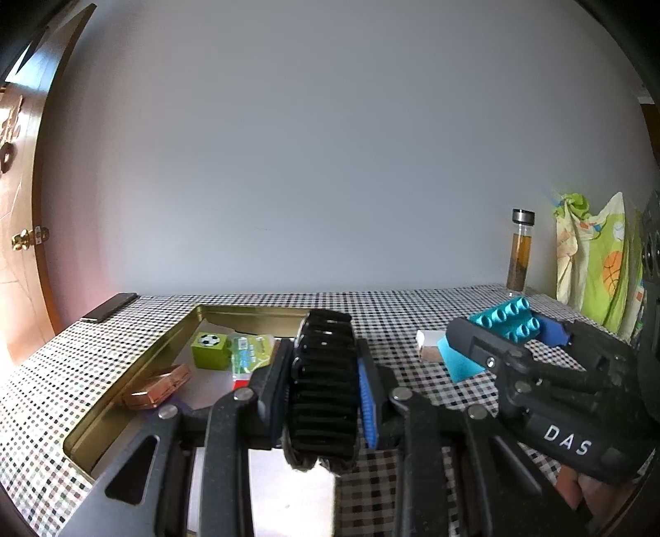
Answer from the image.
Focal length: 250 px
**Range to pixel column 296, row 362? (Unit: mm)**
Pixel column 296, row 362 sits 101 mm from the camera.

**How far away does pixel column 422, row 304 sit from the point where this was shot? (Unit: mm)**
From the viewpoint of this photo, pixel column 422, row 304 is 471 mm away.

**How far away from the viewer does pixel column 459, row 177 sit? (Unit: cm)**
From the viewpoint of this photo, pixel column 459, row 177 is 49.6 cm away.

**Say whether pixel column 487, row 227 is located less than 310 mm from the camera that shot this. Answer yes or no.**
no

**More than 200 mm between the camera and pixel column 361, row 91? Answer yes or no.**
yes

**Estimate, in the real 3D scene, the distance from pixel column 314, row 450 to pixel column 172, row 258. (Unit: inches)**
The vector from pixel column 314, row 450 to pixel column 172, row 258 has a length of 22.5 in.

